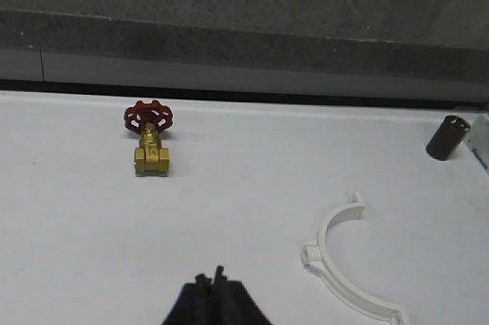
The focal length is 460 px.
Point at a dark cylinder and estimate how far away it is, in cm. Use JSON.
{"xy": [454, 127], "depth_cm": 53.6}
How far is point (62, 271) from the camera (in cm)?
38.8
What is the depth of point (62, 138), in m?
0.50
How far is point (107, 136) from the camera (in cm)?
50.9
